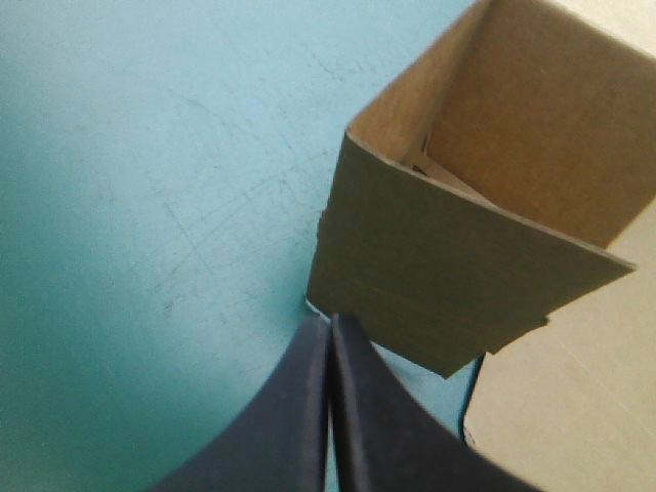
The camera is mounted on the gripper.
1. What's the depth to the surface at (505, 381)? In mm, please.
345mm
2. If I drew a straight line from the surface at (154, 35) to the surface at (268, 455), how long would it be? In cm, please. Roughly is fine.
36cm
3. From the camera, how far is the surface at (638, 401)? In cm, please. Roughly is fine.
36cm
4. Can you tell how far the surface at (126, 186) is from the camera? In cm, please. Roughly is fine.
33cm
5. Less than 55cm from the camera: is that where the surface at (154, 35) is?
yes
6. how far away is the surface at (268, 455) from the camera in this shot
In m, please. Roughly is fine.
0.07m
